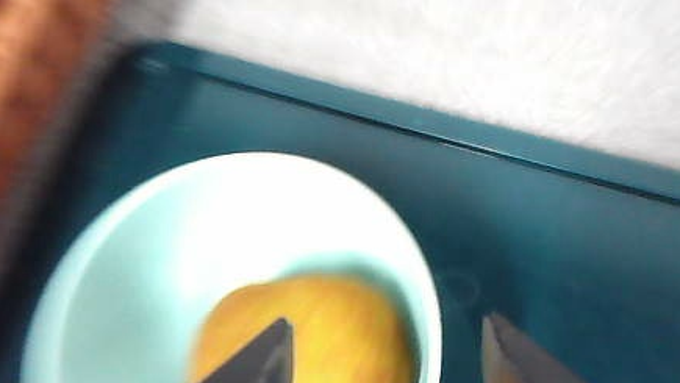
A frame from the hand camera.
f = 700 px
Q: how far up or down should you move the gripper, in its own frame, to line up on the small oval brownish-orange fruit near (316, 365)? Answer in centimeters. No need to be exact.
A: Down 5 cm
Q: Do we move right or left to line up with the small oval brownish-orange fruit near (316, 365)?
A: Left
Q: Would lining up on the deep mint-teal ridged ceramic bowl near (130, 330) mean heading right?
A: No
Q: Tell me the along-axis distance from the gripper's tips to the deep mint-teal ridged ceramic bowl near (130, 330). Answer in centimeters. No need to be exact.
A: 9 cm
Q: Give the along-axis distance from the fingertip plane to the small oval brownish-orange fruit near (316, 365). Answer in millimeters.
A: 66 mm
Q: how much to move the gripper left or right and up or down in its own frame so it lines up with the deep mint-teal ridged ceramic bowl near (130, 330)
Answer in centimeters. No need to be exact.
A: Left 8 cm / down 6 cm
